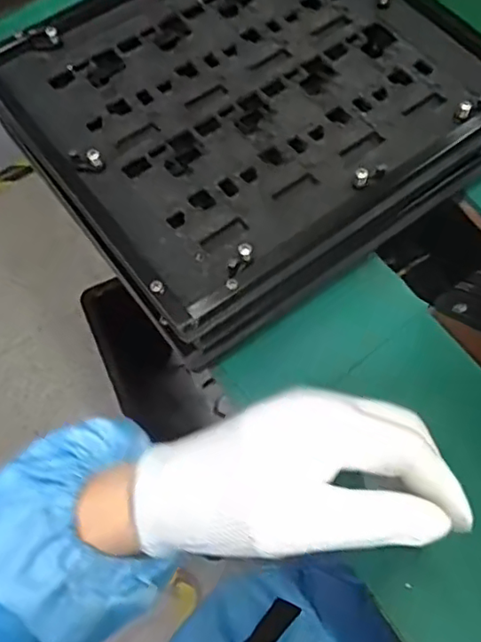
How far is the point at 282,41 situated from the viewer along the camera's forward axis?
0.450 meters

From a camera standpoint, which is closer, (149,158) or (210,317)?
(210,317)

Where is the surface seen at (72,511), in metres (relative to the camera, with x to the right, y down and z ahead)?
(-0.074, 0.084, 0.270)

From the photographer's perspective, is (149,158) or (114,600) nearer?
(114,600)

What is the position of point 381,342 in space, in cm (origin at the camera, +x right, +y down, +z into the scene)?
(9.6, 1.5, 40.4)

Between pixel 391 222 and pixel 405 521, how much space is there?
0.734 ft

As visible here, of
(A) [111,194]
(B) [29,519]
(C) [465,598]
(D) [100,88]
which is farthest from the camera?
(D) [100,88]

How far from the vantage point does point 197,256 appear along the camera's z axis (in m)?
0.368

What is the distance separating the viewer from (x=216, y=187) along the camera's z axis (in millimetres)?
389

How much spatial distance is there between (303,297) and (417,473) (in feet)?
0.574

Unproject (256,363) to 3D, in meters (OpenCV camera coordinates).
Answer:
(0.011, 0.029, 0.408)

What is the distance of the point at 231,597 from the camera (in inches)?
20.57

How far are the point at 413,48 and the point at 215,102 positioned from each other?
14.9 cm

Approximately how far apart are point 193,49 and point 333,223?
185 mm

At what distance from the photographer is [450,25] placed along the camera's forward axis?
43.9 centimetres

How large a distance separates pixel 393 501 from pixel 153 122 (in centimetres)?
30.0

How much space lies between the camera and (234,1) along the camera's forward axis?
0.471 metres

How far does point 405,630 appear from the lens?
333mm

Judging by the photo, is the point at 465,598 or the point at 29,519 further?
the point at 465,598

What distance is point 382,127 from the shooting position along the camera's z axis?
0.406m

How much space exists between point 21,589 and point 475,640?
0.247 m

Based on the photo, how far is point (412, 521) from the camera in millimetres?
250

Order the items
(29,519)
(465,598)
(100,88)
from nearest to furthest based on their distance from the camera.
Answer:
1. (29,519)
2. (465,598)
3. (100,88)
